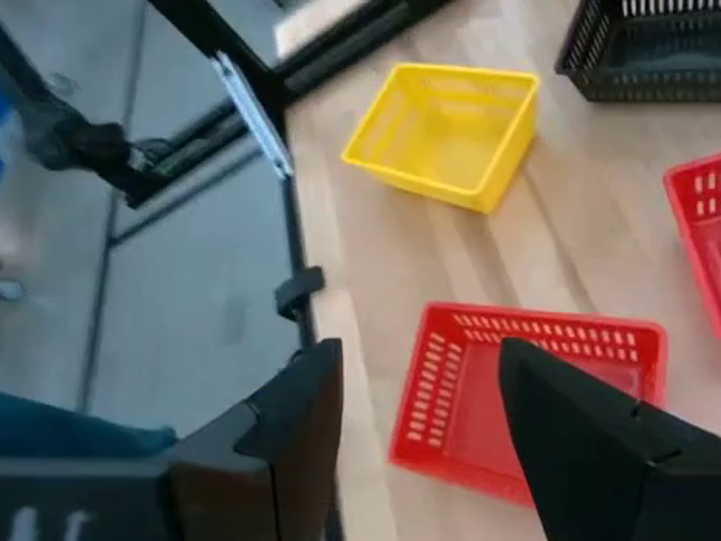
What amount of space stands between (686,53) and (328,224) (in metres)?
0.34

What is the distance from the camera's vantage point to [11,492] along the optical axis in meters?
0.04

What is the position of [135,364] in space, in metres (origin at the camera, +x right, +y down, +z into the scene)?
(-0.901, 0.374, 2.019)

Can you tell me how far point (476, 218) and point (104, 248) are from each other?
2514mm

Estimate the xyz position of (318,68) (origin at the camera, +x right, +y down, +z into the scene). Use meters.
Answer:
(-0.050, -0.244, 0.610)

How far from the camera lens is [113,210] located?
8.598 ft

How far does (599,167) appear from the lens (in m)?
0.38

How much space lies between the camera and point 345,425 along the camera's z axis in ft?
1.36

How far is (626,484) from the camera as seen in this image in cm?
6.2

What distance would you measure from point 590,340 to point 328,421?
10.49 inches

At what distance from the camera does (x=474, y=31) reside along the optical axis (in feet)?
1.69

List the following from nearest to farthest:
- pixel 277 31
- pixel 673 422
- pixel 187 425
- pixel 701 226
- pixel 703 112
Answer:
pixel 673 422 < pixel 701 226 < pixel 703 112 < pixel 277 31 < pixel 187 425

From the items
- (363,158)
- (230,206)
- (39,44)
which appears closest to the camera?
(363,158)

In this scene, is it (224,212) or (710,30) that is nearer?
(710,30)

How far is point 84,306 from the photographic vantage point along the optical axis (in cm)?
240.7

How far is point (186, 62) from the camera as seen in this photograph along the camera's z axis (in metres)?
2.69

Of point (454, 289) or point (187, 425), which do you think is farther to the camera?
point (187, 425)

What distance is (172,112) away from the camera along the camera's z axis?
254.8 centimetres

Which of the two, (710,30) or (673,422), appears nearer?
(673,422)

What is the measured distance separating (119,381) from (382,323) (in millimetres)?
1921

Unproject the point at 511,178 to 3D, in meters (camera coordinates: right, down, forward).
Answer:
(0.128, -0.078, 0.422)

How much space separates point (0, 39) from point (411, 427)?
593 mm

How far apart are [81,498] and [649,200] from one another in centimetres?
39.7
